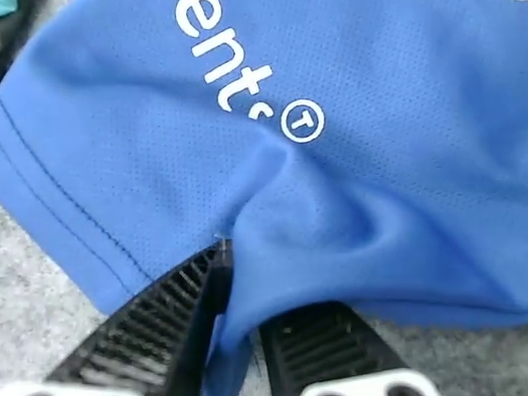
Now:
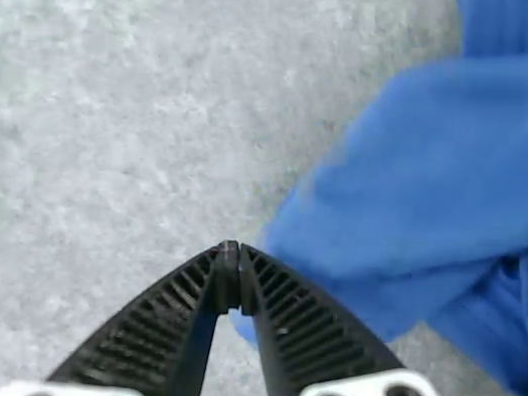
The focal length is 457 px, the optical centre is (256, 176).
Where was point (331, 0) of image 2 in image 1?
out of view
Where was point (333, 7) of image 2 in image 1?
out of view
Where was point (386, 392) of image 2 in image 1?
on the gripper
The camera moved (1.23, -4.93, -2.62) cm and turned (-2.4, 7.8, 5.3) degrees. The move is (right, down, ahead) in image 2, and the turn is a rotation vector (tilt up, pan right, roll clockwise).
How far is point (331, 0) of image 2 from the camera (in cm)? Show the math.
In image 1: out of view, so can't triangulate
Depth by eye ≈ 14.9 cm
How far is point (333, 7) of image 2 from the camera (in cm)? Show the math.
In image 1: out of view, so can't triangulate
Depth by eye ≈ 14.9 cm
